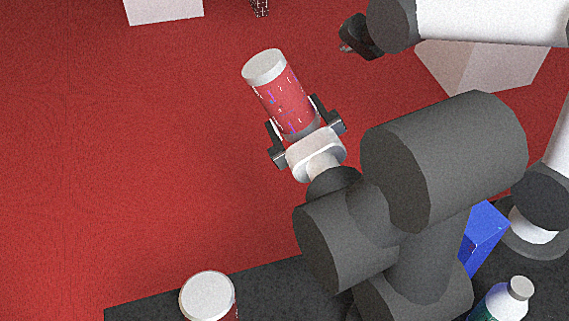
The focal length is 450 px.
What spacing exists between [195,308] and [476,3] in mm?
570

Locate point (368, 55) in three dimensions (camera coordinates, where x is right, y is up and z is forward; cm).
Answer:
(17.2, 21.4, 91.9)

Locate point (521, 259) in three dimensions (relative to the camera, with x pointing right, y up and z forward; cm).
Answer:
(39.9, -16.6, 75.0)

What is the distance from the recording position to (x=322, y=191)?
513mm

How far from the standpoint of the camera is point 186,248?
1782 mm

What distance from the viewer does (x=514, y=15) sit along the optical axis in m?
0.59

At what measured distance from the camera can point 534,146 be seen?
84.65 inches

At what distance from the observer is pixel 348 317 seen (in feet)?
2.20

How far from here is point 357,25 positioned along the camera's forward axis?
88.8 centimetres

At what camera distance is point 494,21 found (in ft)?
2.00

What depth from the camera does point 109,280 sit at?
1.70 metres

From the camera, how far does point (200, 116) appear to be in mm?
2250

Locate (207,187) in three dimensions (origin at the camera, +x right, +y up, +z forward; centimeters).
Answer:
(-33.1, -11.4, 197.2)
